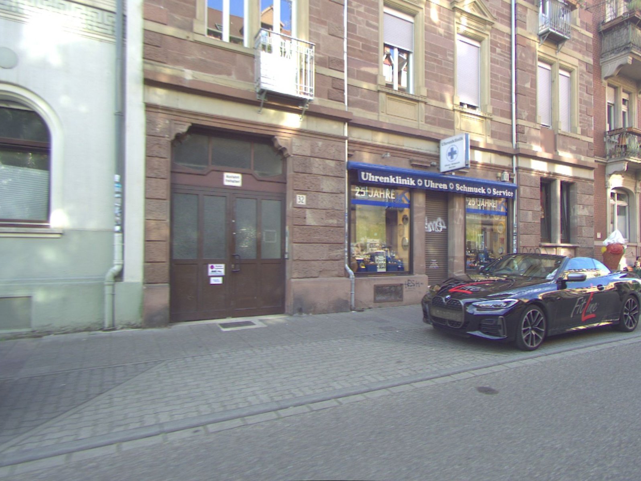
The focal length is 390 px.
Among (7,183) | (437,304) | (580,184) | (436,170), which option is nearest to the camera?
(437,304)

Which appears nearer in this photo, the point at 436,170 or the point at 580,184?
the point at 436,170

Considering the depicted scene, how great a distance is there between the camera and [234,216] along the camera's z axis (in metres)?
7.83

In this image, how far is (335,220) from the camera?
28.1ft

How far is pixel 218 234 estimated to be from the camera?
7640 millimetres

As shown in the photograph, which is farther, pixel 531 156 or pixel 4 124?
pixel 531 156

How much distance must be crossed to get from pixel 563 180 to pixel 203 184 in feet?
38.3

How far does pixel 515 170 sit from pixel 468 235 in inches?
90.2

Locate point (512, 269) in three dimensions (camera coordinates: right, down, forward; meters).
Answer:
(3.87, 0.55, 7.79)

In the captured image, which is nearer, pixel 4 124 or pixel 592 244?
pixel 4 124

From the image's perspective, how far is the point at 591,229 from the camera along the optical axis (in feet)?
44.5

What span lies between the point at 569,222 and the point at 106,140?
13.4 meters

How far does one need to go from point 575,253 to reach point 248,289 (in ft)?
36.3

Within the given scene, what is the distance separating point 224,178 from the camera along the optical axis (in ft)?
25.4

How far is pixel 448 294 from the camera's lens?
5.88 meters

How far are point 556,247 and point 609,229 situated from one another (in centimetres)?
216

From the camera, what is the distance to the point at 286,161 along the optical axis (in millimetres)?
8167

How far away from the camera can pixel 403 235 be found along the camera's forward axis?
399 inches

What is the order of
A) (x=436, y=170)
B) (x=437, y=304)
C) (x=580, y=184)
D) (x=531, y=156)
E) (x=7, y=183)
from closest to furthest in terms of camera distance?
(x=437, y=304) < (x=7, y=183) < (x=436, y=170) < (x=531, y=156) < (x=580, y=184)

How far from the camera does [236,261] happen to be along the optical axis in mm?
7842

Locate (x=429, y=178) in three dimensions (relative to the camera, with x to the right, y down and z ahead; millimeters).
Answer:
(2739, -1506, 9845)

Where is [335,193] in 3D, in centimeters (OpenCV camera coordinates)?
(33, -98, 855)

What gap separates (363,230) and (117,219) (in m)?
5.46
